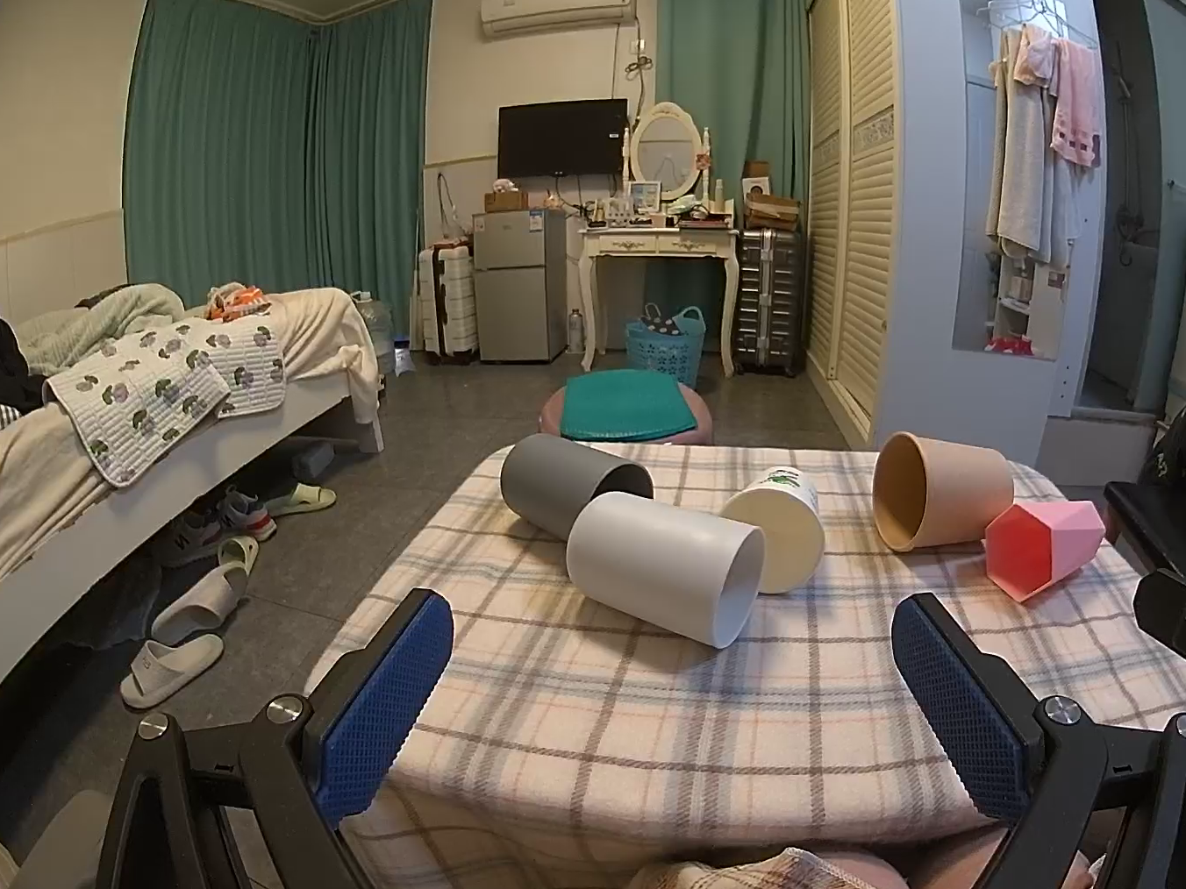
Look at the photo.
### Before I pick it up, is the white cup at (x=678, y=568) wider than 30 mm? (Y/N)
Y.

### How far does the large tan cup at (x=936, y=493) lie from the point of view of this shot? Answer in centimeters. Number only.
33.2

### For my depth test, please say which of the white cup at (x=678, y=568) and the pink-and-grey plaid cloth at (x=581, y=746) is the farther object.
white cup

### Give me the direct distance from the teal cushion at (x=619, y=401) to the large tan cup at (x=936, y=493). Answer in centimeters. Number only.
54.8

